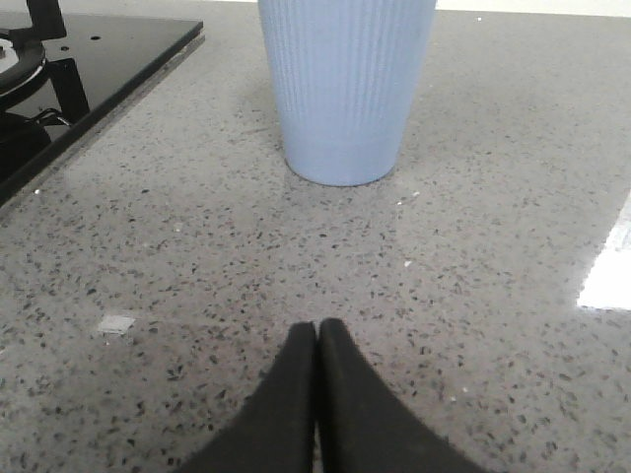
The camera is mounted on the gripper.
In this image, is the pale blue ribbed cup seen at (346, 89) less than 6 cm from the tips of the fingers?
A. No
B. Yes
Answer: A
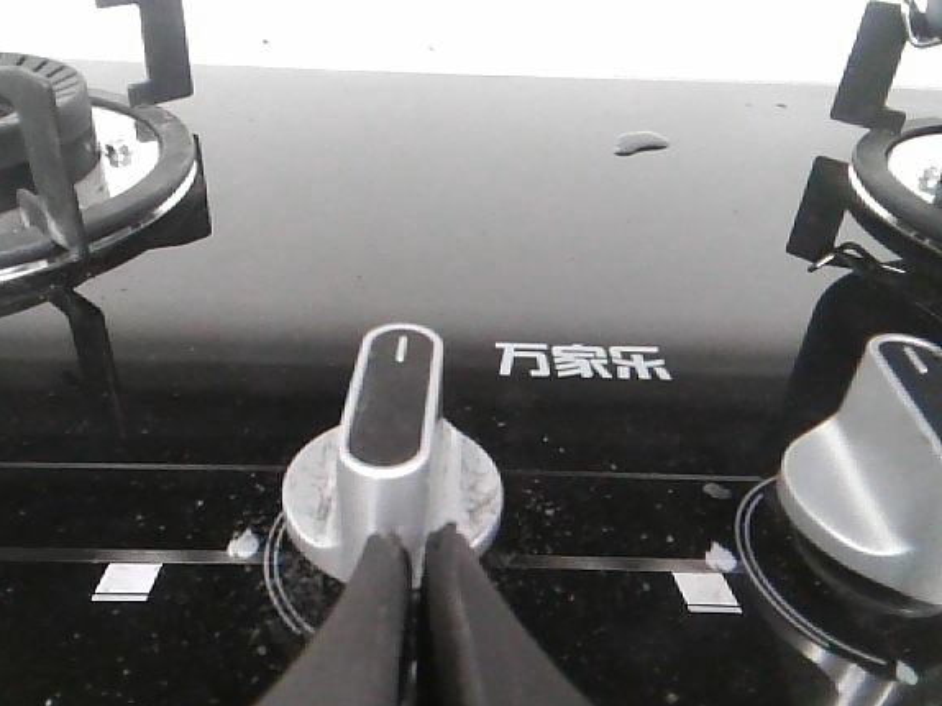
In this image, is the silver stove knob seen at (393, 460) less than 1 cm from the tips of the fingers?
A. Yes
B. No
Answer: B
